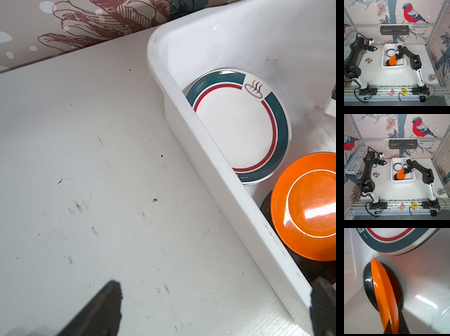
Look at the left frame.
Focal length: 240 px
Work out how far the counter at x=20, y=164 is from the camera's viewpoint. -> 36.6 centimetres
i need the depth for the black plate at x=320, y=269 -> 34.1 centimetres
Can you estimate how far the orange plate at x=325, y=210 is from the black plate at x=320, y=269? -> 8.6 centimetres
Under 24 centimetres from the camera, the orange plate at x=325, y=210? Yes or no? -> no
